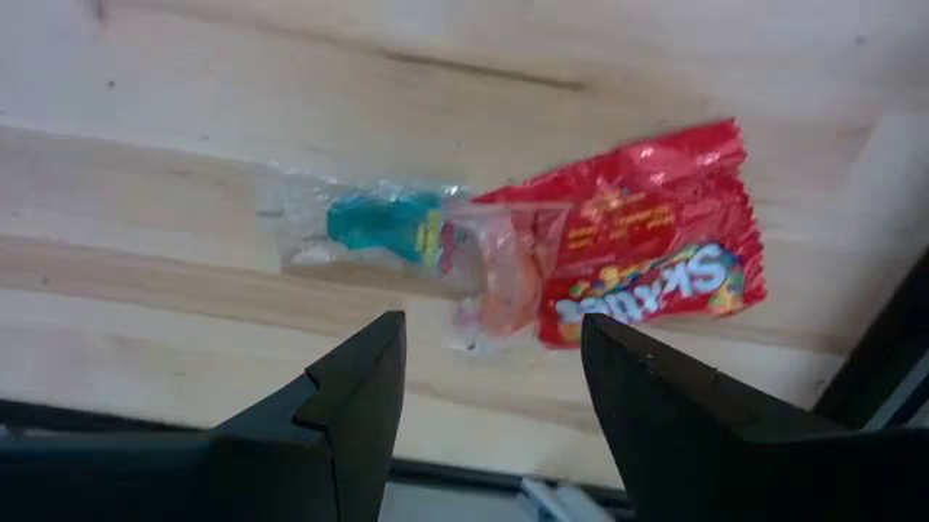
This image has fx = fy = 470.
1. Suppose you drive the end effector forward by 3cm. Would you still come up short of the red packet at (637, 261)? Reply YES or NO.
YES
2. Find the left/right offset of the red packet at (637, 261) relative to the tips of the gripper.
Right: 4.5cm
